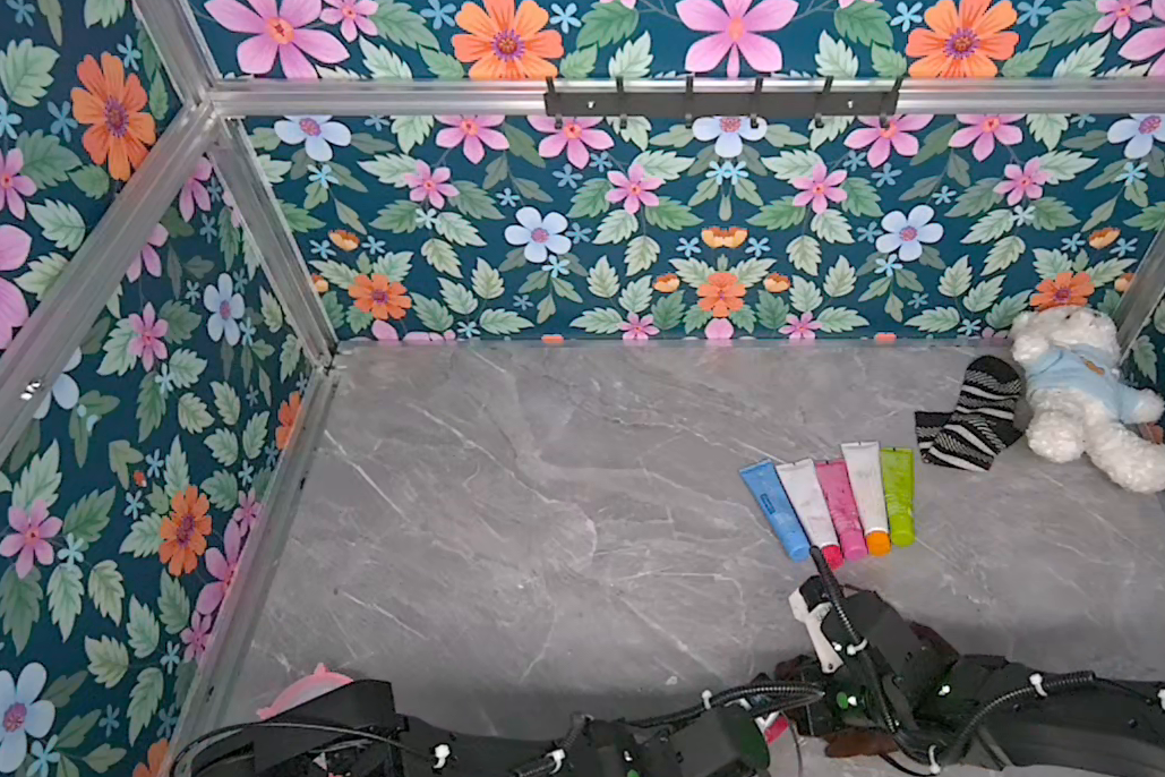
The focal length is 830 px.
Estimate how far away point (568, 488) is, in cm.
106.3
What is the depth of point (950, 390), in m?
1.17
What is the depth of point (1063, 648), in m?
0.94
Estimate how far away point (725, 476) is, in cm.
107.9
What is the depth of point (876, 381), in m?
1.19
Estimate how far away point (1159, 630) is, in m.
0.93
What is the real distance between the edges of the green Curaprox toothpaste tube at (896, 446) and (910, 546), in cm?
14.4
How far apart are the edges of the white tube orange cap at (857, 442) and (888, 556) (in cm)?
16.4
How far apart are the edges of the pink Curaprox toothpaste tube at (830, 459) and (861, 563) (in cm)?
14.9
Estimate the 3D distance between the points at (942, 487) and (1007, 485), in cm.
8.5
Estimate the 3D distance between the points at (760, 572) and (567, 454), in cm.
30.2
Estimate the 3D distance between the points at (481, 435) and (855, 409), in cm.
51.4
